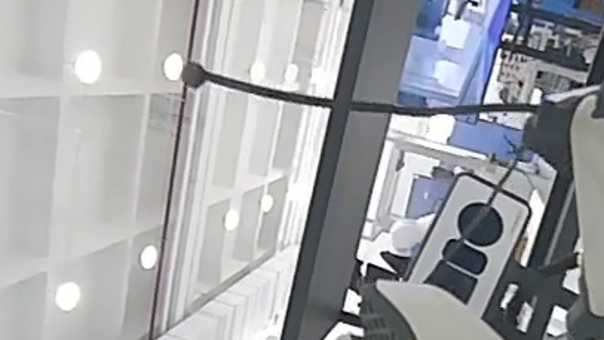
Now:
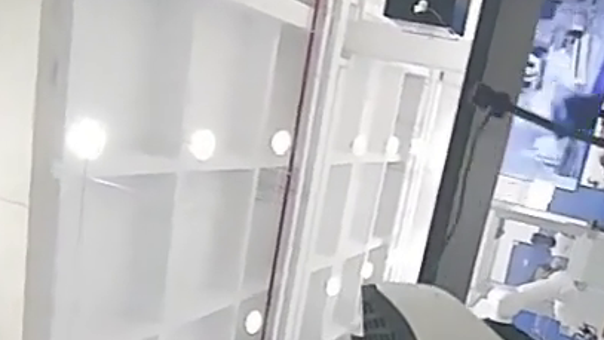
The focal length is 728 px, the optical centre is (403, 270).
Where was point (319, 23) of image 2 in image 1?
out of view
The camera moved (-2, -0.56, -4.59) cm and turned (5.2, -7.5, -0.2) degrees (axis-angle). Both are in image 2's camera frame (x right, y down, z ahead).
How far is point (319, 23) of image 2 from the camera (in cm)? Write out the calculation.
In image 1: out of view, so can't triangulate
Depth by eye ≈ 469.4 cm
